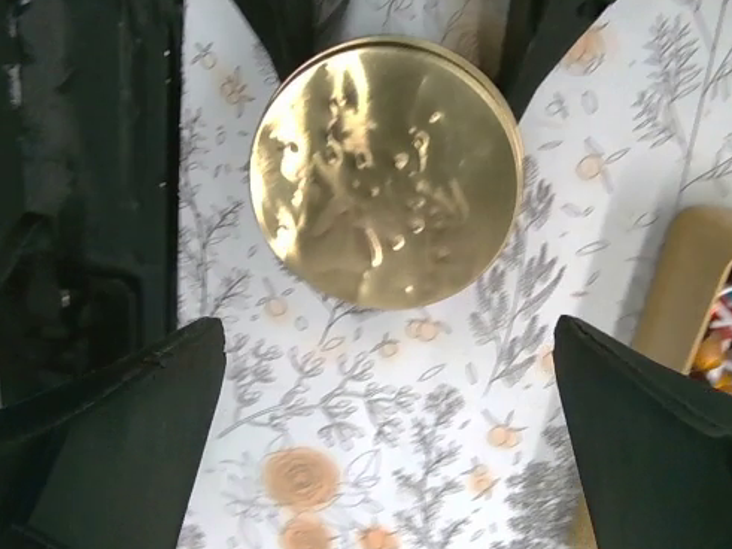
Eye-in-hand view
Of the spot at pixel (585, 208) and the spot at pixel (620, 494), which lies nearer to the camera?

The spot at pixel (620, 494).

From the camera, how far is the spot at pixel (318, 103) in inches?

6.6 in.

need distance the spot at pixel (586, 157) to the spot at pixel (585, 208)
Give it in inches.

0.8 in.

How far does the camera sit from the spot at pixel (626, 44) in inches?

8.4 in.

